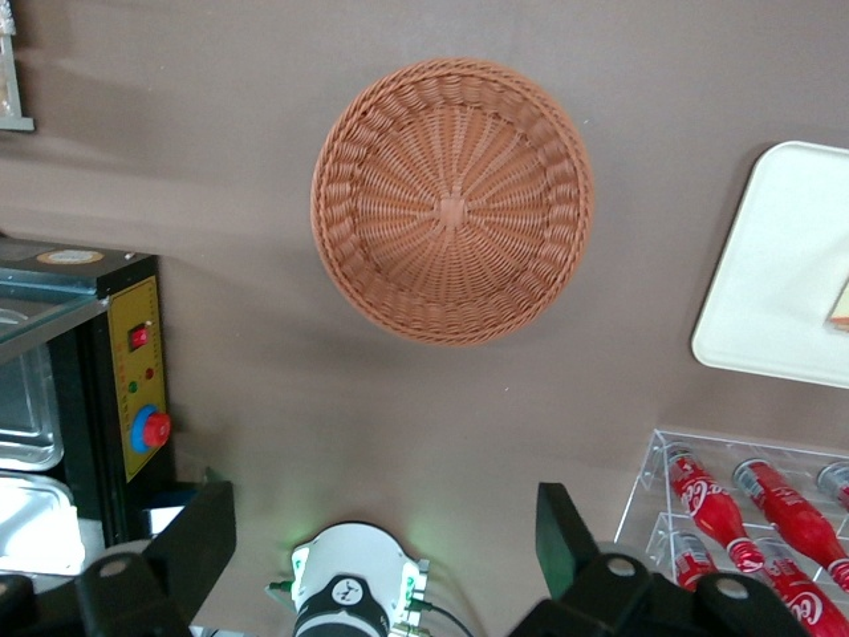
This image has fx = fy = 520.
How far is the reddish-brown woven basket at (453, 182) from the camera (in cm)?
53.1
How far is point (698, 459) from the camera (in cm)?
67.8
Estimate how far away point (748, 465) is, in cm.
67.9
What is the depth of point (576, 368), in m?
0.650
